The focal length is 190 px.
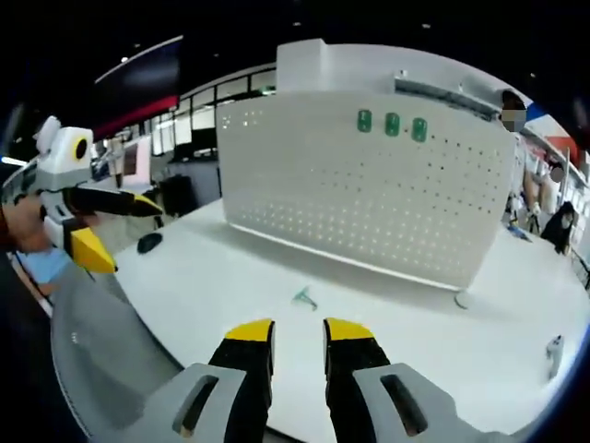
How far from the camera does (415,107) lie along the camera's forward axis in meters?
0.25

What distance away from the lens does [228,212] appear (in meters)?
0.58

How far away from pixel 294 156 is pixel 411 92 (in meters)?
2.52

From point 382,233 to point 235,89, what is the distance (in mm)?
4516

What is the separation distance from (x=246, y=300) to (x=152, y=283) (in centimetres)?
24.0

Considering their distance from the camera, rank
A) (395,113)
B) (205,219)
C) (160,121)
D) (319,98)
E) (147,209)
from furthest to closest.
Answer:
(160,121), (205,219), (319,98), (395,113), (147,209)

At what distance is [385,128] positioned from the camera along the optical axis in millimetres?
292

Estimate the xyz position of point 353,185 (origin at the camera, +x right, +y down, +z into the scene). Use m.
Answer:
(0.109, -0.084, 0.370)

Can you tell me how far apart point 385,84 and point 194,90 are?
14.907 ft

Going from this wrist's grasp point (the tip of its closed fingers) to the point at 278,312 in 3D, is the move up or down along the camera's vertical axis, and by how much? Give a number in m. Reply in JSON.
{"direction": "down", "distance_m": 0.093}

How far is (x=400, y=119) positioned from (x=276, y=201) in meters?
0.34

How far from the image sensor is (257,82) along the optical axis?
3101 mm

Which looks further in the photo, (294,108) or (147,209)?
(294,108)

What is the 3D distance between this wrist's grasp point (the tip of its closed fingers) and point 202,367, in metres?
0.09

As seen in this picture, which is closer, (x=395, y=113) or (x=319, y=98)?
(x=395, y=113)

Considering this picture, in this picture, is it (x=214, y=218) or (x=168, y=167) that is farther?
(x=168, y=167)

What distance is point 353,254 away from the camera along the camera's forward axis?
435mm

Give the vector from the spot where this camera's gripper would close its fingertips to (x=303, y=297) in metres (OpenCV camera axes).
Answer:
(-0.002, 0.076, 0.226)

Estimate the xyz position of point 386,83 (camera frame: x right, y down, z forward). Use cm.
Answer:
(120.7, -198.2, 192.8)

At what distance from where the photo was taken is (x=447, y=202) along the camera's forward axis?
0.29m

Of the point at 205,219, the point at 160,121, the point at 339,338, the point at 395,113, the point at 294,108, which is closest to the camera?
the point at 339,338

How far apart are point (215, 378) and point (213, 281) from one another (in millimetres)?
371

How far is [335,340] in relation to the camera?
0.266ft

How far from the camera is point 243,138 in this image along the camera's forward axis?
0.44 m

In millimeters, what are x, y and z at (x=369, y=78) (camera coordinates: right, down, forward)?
(983, -2079, 2001)

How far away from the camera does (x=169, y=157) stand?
3.94m

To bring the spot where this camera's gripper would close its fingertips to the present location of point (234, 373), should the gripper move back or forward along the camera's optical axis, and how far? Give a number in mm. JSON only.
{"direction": "back", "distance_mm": 77}
